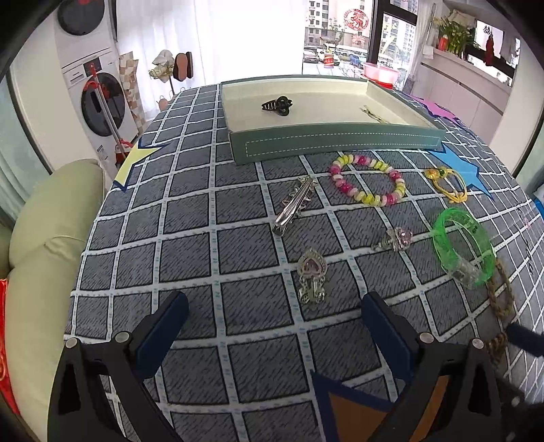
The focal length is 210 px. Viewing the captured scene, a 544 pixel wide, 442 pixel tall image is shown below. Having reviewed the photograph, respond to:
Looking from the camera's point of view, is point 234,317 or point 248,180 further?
point 248,180

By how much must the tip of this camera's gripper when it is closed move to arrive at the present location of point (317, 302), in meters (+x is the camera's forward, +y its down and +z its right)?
(-0.017, 0.006, 0.025)

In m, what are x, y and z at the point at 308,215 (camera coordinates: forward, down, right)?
(0.151, -0.013, 0.025)

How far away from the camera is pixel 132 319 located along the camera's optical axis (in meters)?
0.106

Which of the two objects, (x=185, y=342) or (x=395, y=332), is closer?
(x=395, y=332)

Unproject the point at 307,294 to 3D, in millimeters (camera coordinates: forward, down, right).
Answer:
(117, 36, 19)

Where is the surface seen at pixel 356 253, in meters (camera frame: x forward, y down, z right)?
(0.132, 0.014, 0.055)

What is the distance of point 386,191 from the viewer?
16.6cm

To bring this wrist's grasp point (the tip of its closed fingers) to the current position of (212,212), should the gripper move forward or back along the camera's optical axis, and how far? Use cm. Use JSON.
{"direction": "forward", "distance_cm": 2.3}

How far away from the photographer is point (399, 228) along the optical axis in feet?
0.437

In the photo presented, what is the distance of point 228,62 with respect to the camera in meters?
1.274

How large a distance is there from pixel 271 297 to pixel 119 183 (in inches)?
8.24

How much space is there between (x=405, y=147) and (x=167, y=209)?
27.2cm

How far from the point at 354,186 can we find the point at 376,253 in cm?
6.4

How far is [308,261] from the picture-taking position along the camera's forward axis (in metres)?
0.128

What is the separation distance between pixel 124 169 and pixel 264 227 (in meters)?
0.198

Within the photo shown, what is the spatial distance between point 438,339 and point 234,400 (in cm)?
13.0

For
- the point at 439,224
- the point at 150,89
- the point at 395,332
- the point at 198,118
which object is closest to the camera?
the point at 395,332

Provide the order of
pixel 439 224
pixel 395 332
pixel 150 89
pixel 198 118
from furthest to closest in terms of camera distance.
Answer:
pixel 150 89 > pixel 198 118 > pixel 439 224 > pixel 395 332

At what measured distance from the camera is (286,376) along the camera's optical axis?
0.296 ft

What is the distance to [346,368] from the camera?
0.298 feet

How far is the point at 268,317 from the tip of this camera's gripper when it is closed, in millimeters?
24

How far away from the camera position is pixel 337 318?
0.108 m

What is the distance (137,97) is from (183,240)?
1890 millimetres

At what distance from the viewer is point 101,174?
36.3cm

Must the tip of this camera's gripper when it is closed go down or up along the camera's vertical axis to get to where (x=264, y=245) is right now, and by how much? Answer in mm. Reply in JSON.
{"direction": "up", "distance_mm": 26}
